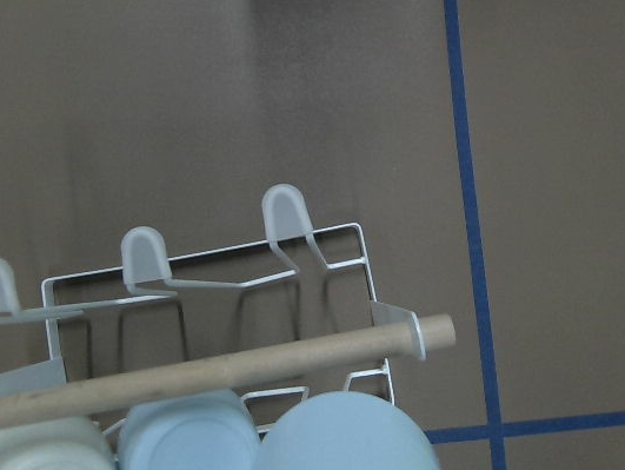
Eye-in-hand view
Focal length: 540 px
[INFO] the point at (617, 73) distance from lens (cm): 40.6
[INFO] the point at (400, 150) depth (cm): 40.1
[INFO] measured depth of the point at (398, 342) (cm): 21.6
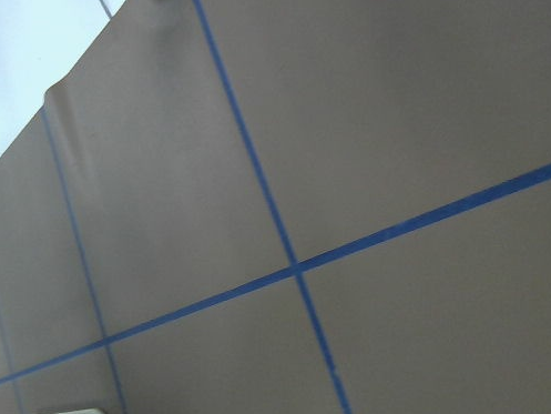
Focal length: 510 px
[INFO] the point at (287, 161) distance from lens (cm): 50.2
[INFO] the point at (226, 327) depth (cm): 58.1
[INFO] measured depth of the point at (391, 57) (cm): 42.2
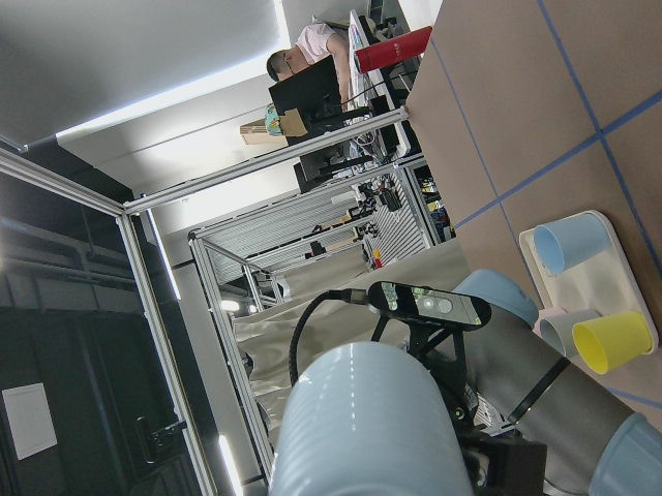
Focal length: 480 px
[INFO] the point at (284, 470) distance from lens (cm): 21.1
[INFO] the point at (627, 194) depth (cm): 61.9
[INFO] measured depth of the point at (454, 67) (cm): 100.9
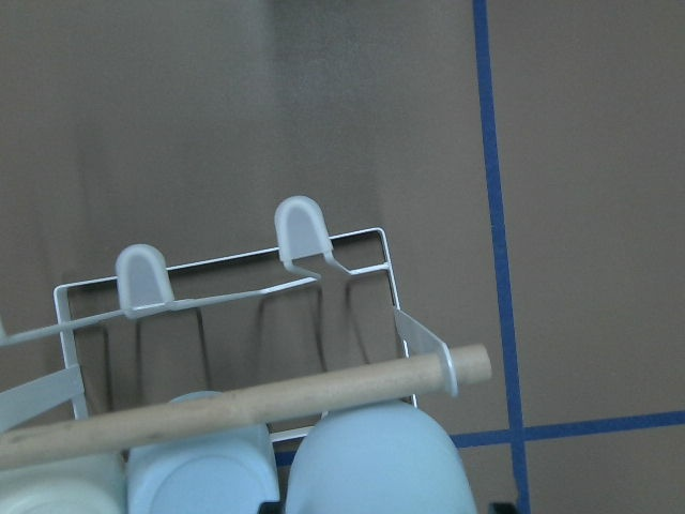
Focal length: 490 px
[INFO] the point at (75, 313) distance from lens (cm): 34.5
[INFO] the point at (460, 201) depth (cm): 35.2
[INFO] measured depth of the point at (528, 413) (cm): 35.1
